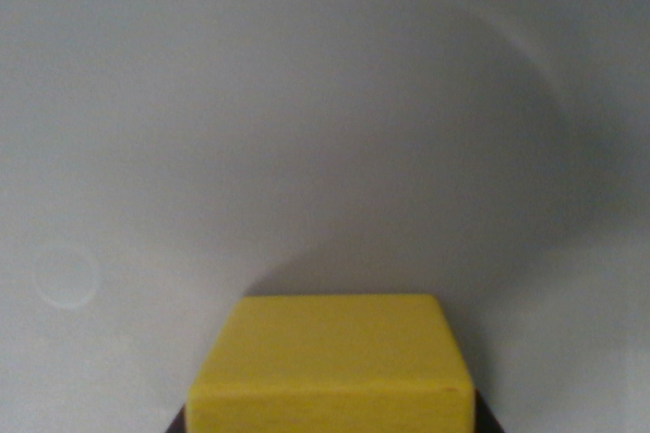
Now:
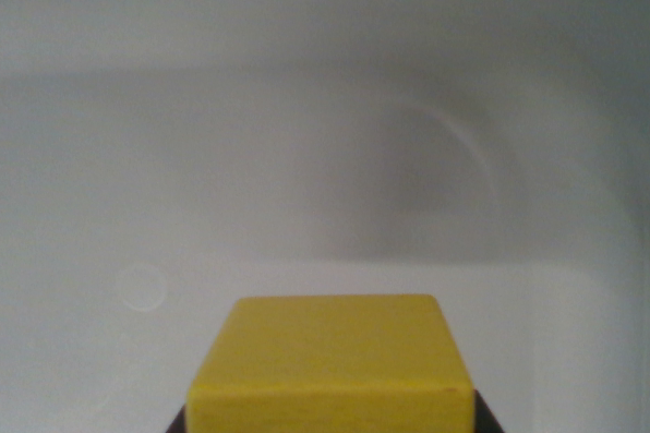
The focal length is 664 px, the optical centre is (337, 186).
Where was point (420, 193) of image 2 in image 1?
[468, 136]
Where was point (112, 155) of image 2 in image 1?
[21, 81]
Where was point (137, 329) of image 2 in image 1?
[63, 333]
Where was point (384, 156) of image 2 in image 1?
[416, 81]
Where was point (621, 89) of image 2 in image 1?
out of view
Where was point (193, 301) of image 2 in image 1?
[142, 293]
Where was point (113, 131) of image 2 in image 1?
[22, 45]
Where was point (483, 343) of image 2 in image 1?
[557, 352]
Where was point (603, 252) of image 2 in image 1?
out of view
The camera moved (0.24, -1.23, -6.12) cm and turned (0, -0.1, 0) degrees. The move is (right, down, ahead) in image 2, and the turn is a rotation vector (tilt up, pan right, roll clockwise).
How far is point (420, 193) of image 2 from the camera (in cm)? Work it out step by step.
Match in image 1: (468, 136)
Lens distortion: small
Corrected for the turn = (468, 136) rotated by (0, 0.1, 0) degrees = (469, 136)
Parallax in y = 136 - 193 = -57 px
Pixels from centre = 136 - 186 = -50 px
Depth = (focal length * move down - pixels from centre * move ahead) / parallax = (664 * (-1.23) - (-50) * (-6.12)) / (-57) = (-816.72 - 306) / (-57) = -1122.72 / (-57) = 19.7 cm
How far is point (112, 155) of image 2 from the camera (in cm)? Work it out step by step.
Match in image 1: (21, 81)
Lens distortion: small
Corrected for the turn = (21, 81) rotated by (0, 0.1, 0) degrees = (22, 81)
Parallax in x = 22 - 112 = -90 px
Pixels from centre = 22 - 337 = -315 px
Depth = (focal length * move right - pixels from centre * move ahead) / parallax = (664 * 0.24 - (-315) * (-6.12)) / (-90) = (159.36 - 1927.8) / (-90) = -1768.44 / (-90) = 19.6 cm
